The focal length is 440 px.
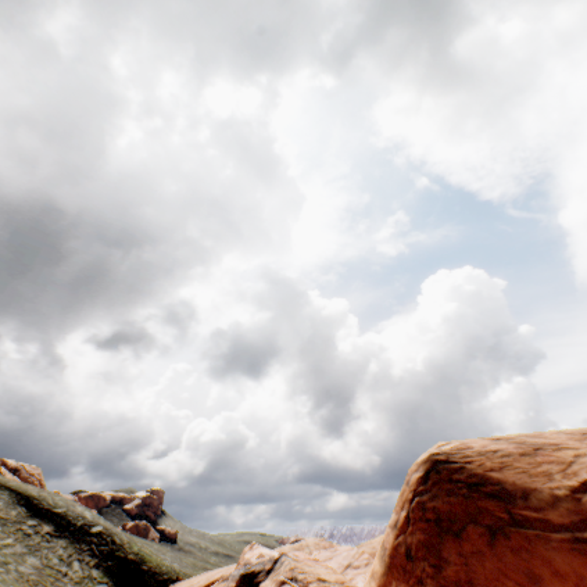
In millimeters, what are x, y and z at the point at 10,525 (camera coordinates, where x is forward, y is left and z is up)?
(44376, 26326, -21414)

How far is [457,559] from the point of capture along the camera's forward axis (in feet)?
37.8

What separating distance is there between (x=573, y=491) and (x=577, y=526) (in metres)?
1.01

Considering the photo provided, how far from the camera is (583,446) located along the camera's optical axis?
46.2 feet

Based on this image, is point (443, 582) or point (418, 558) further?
point (418, 558)

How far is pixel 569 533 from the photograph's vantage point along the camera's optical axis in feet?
34.9

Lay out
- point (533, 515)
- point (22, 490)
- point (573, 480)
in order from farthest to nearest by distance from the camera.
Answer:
point (22, 490) → point (573, 480) → point (533, 515)

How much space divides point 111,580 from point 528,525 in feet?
146

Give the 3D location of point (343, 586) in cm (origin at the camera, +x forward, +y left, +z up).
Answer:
(2216, -244, -1369)

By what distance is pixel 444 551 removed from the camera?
11.8m

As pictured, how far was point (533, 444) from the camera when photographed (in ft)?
46.8

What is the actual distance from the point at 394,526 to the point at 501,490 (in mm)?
3414

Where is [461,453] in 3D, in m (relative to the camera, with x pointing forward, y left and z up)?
(13.65, -5.09, -4.73)

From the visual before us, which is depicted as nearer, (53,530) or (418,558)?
(418,558)

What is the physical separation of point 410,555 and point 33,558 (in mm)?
42421

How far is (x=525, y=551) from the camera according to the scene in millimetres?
10604

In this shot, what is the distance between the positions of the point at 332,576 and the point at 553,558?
15220 mm

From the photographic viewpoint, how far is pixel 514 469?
41.4ft

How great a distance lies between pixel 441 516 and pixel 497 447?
3.15 m

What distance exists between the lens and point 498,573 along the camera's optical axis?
424 inches

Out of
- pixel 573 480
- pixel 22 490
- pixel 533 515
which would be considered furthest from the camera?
pixel 22 490

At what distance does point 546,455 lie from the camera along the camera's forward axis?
13225mm

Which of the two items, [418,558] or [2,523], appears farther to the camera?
[2,523]
